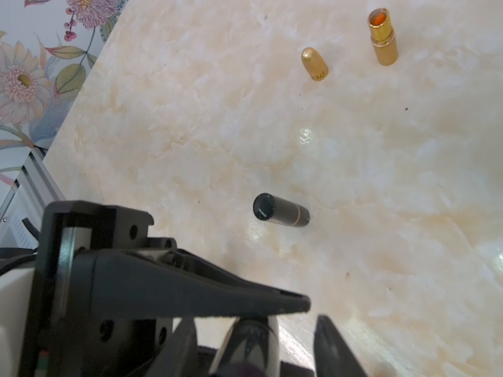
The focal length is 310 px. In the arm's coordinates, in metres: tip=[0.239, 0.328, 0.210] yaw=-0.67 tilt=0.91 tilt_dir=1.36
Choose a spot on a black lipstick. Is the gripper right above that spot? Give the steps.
Black lipstick: pixel (247, 352)
Where the gripper would land: (278, 330)
Offset right in the image: about -0.002 m
Offset up in the image: about -0.003 m
Image right, in the arm's axes = (cos(yaw), sin(yaw)) = (cos(-0.67), sin(-0.67)) = (0.784, -0.621)
Image up, in the arm's axes = (-sin(yaw), cos(yaw)) = (0.621, 0.784)
Move = offset right * image right + offset up * image up = -0.002 * (0.784, -0.621) + (-0.003) * (0.621, 0.784) = (-0.003, -0.001) m
Target = tip + move = (0.239, 0.328) + (-0.003, -0.001) = (0.236, 0.327) m
Distance to move = sqrt((-0.003)^2 + (-0.001)^2) = 0.003 m
Lined up (within 0.02 m)? 0.003 < 0.02, so yes
